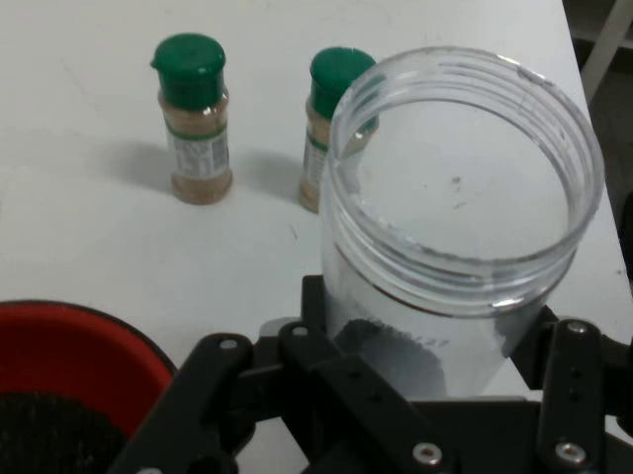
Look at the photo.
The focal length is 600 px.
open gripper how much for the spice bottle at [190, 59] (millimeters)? 32 millimeters
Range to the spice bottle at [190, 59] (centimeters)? 30.3 centimeters
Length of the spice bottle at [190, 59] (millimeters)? 103 millimeters
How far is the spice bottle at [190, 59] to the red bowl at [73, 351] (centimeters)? 15.1 centimeters
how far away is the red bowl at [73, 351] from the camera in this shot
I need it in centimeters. 26.3 centimeters
